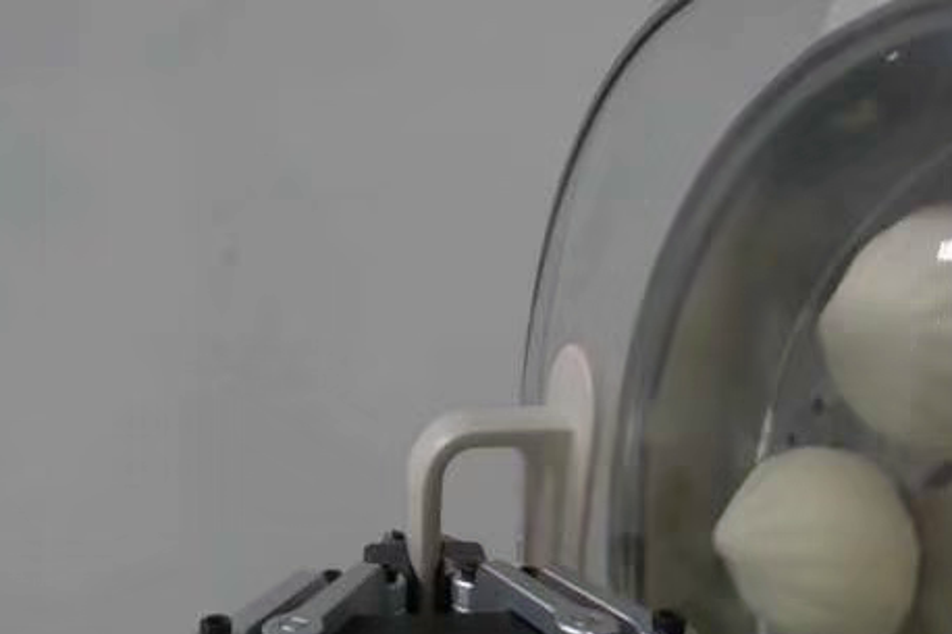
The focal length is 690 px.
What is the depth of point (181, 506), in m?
0.504
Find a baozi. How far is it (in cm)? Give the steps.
Position in the image: (815, 541)
Edge pixels: (741, 594), (903, 509)
Size in the image = √((903 - 741)² + (594 - 509)²) = 183 px
Real size ≈ 6.7 cm
Distance = focal length · real size / size in the image = 690 · 6.7 / 183 = 25.3 cm
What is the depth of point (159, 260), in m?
0.497
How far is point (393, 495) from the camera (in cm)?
50.6
